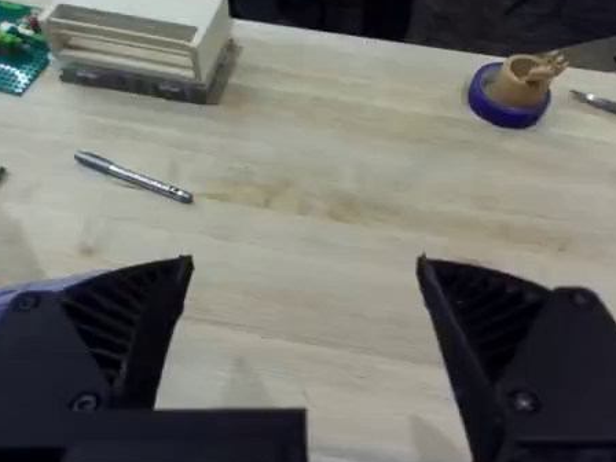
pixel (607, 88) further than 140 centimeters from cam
no
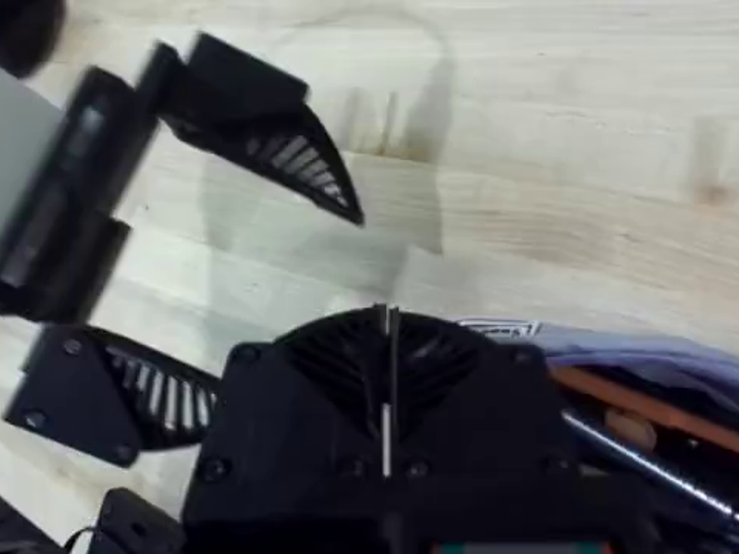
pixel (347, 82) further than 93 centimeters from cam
no
